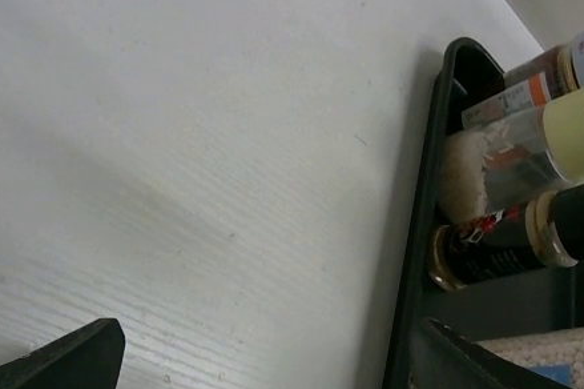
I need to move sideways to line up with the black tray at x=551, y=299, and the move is 0.22 meters to the right.
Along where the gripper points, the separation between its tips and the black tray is 0.16 meters.
